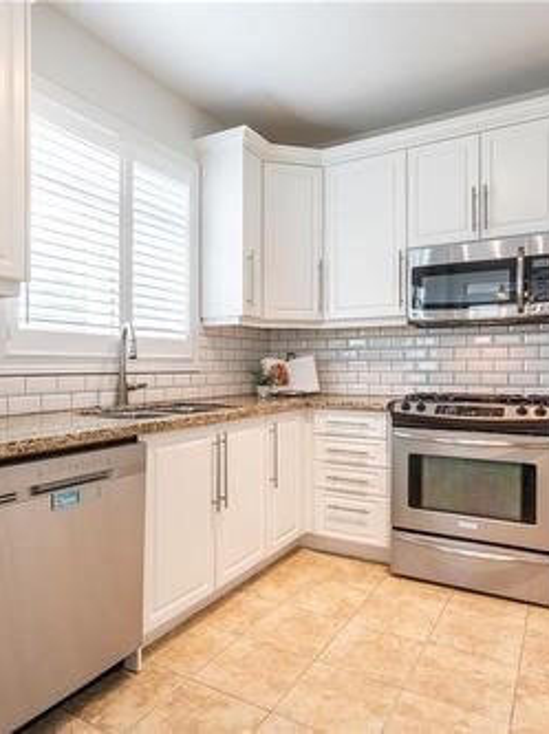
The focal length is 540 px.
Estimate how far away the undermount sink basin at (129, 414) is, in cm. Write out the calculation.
Opposite edges: (97, 414), (171, 414)
Physical size ≈ 34.1 cm
Size in the image = 171 - 97 = 74 px
Depth = focal length * physical size / size in the image = 540 * 34.1 / 74 = 248.8 cm
